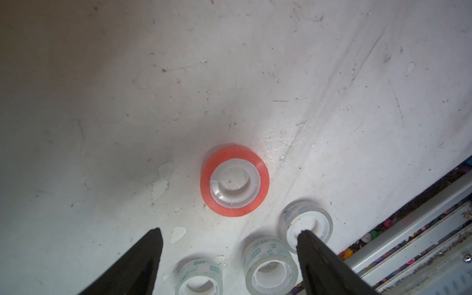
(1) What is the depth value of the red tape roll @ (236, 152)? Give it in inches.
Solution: 4.9 in
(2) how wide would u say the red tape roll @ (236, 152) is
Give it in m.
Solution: 0.053 m
